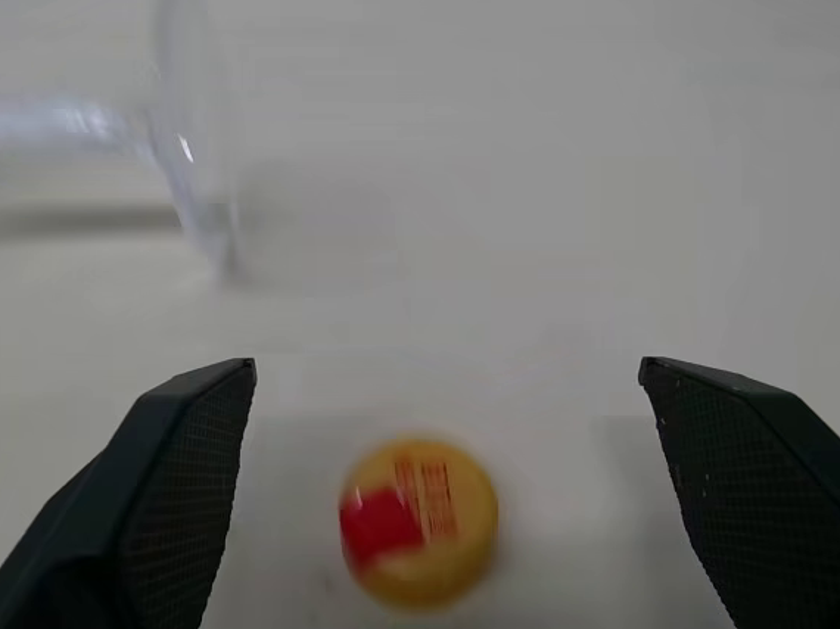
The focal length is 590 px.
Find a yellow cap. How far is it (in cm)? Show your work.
Position in the image: (416, 520)
Edge pixels: (419, 433), (419, 607)
Apparent size = 607 - 433 = 174 px
Actual size ≈ 3.1 cm
Distance = focal length * actual size / apparent size = 590 * 3.1 / 174 = 10.5 cm
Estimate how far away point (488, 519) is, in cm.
10.6
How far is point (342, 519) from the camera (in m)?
0.105
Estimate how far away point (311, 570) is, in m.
0.101
